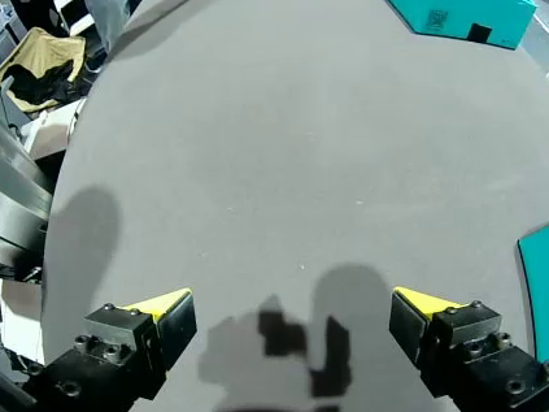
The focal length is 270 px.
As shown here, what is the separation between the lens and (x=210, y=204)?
0.948 feet

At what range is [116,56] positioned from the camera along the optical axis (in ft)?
1.438

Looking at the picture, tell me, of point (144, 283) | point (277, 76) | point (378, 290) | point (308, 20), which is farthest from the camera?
point (308, 20)

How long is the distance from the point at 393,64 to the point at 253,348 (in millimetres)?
420

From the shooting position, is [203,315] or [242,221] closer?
[203,315]

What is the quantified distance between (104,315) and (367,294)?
22.4 cm

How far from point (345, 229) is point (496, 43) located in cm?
55.5

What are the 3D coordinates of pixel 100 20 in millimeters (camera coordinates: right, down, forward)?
(-787, -796, 821)

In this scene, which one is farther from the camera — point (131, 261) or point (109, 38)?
point (109, 38)

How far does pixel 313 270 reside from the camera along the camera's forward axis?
252 millimetres

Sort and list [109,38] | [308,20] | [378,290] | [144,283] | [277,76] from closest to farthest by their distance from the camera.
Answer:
[378,290] → [144,283] → [277,76] → [308,20] → [109,38]

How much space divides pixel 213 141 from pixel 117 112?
192 mm

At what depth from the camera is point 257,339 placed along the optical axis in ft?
0.761

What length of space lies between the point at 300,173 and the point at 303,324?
0.507 ft

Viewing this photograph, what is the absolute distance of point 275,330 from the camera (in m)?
0.234

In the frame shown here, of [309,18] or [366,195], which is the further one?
[309,18]

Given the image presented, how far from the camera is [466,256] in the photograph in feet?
0.778

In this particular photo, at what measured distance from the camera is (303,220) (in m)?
0.273

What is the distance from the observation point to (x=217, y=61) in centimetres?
38.4

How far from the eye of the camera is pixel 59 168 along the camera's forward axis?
25.54 inches

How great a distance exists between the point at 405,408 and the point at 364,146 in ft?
0.946

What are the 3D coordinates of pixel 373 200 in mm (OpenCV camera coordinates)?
(102, -5, 273)

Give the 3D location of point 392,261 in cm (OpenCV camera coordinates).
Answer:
(11.4, 5.5, 24.7)
